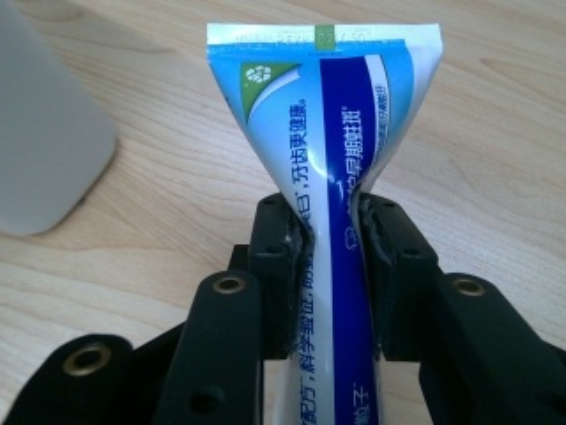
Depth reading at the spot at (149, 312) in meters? 0.168 metres.
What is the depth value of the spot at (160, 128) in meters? 0.197 metres.
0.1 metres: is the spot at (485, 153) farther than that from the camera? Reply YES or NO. YES.
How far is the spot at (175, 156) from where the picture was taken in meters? 0.191 metres.
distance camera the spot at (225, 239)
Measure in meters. 0.175 metres.
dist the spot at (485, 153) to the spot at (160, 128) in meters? 0.160 metres.
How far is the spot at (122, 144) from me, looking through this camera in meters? 0.196 metres.
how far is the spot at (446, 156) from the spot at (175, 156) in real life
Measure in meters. 0.131 metres.
